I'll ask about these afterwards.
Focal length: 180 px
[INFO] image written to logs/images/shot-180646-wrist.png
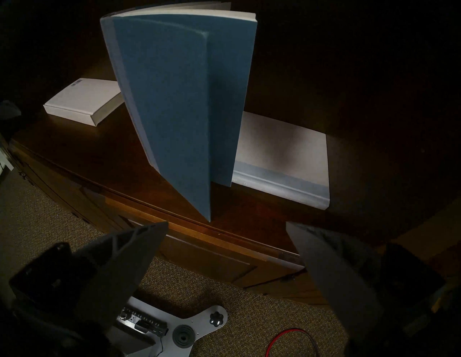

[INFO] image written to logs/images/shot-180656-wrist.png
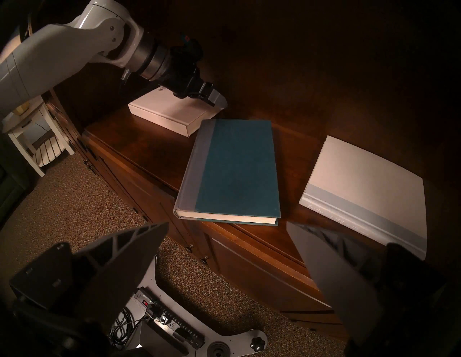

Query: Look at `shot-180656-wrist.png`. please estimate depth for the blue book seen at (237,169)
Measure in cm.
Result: 30.6 cm
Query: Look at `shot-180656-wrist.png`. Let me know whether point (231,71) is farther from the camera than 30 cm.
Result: Yes
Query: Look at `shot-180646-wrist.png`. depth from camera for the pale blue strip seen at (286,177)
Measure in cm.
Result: 30.5 cm
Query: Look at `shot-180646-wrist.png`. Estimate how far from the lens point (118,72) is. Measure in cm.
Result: 16.9 cm
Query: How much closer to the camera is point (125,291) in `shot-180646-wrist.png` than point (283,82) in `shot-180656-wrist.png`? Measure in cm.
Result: 28.9 cm
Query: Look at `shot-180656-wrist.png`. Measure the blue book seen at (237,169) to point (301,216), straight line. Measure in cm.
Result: 13.3 cm
